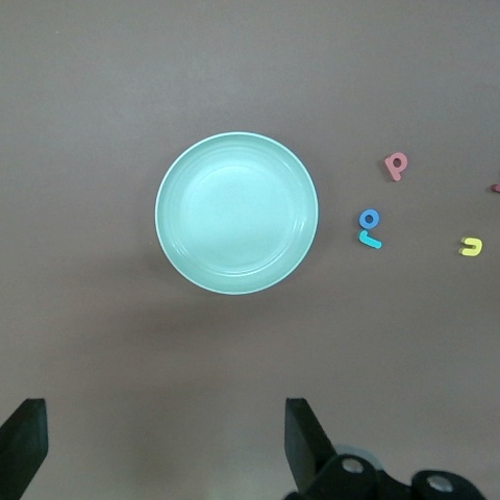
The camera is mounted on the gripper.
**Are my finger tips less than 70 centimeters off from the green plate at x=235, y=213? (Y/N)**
Y.

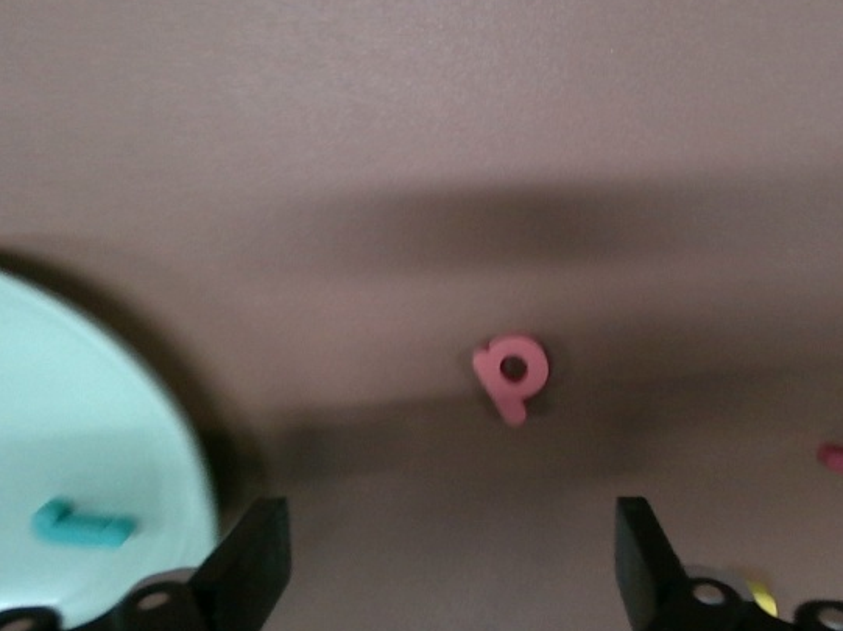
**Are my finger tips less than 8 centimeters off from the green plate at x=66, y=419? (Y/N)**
N.

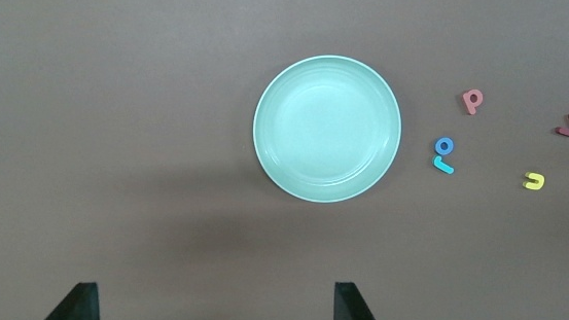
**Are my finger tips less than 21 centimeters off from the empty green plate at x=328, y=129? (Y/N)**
N.

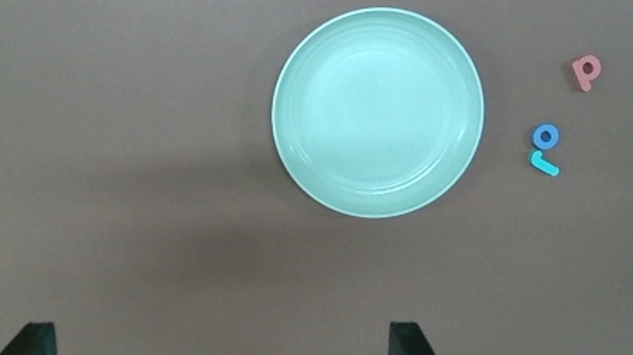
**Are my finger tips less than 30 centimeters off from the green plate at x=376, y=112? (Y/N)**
N.

